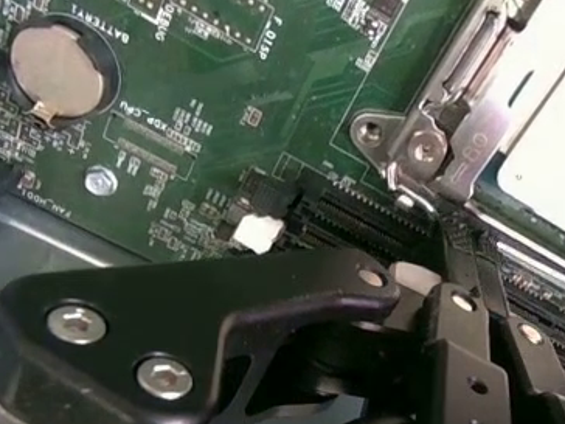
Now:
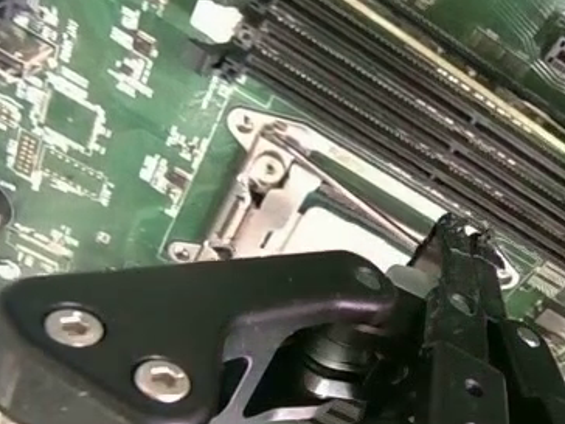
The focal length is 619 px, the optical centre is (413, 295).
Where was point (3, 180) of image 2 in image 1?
[112, 26]
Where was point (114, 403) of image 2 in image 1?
on the gripper
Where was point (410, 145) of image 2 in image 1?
out of view
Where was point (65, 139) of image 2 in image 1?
out of view
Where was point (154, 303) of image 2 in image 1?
on the gripper
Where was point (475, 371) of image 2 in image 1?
on the gripper
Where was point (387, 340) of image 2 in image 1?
on the gripper
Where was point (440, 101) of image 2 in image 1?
out of view
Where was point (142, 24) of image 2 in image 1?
out of view
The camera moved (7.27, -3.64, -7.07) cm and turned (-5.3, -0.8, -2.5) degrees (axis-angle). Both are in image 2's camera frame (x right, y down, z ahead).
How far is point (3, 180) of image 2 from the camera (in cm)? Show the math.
Same point in image 1: (112, 26)
Lens distortion: small
Without the rotation = (112, 26) rotated by (5.3, 0.8, 2.5) degrees = (122, -57)
Shift in y = -57 − 180 = -237 px
Pixels from centre = -57 − 295 = -352 px
Depth = (focal length × move down − pixels from centre × move ahead) / shift = (619 × (-3.64) − (-352) × (-7.07)) / (-237) = (-2253.16 − 2488.64) / (-237) = -4741.8 / (-237) = 20.0 cm
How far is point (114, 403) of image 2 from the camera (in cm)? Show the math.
Same point in image 1: it moves with the camera, so can't triangulate
Depth ≈ 6.4 cm
